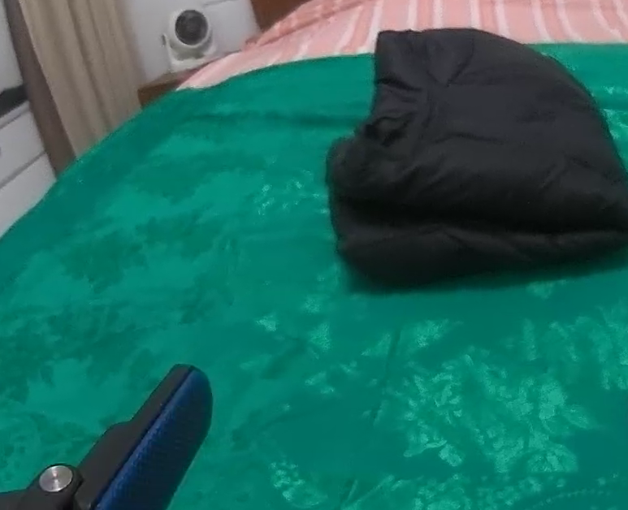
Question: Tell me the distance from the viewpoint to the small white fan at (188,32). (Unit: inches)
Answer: 81.1 inches

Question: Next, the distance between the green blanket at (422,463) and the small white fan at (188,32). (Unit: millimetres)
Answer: 2204 millimetres

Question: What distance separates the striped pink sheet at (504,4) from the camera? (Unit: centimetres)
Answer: 131.4 centimetres

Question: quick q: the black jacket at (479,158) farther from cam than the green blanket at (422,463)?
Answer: yes

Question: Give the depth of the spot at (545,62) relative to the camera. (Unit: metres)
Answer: 0.440 metres

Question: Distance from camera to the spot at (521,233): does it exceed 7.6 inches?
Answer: yes

